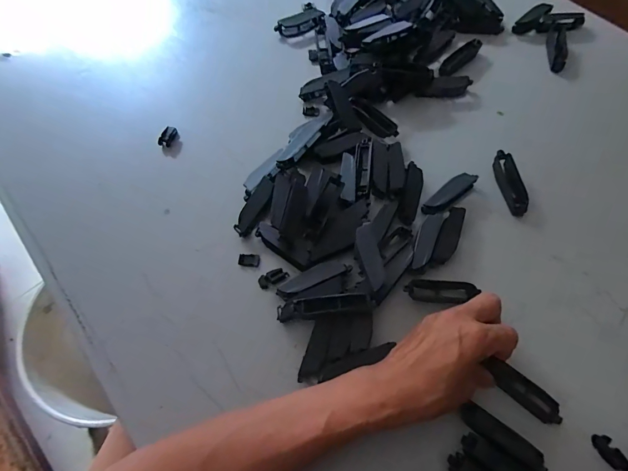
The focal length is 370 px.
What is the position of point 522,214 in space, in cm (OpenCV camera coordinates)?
(22.6, -2.3, 40.0)

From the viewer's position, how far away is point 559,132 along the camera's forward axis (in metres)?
0.45

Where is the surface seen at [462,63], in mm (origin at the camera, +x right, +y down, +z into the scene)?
(204, -236, 506)

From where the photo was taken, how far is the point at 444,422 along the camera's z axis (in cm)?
30.5

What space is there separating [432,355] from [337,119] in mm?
282

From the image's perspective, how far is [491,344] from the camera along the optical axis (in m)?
0.28

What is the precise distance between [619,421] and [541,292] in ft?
0.39

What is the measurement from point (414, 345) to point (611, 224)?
0.29 m

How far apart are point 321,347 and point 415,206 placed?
0.589 ft

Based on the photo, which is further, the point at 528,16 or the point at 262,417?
the point at 528,16

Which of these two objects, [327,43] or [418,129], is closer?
[418,129]

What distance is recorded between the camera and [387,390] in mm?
274

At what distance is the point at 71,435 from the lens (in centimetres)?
82.3

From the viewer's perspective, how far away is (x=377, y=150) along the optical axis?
1.370 feet

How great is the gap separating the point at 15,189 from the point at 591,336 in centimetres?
60.0

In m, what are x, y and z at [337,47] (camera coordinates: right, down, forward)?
(0.031, -0.253, 0.496)

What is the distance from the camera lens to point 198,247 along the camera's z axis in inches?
18.72

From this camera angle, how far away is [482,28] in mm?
526

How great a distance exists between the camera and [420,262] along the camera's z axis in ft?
1.19

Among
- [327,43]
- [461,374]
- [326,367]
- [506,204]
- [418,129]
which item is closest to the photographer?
[461,374]

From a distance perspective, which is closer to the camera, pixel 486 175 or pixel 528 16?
pixel 486 175

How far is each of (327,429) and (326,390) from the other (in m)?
0.03

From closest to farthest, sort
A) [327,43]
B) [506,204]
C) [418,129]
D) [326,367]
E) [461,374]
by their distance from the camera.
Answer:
[461,374]
[326,367]
[506,204]
[418,129]
[327,43]
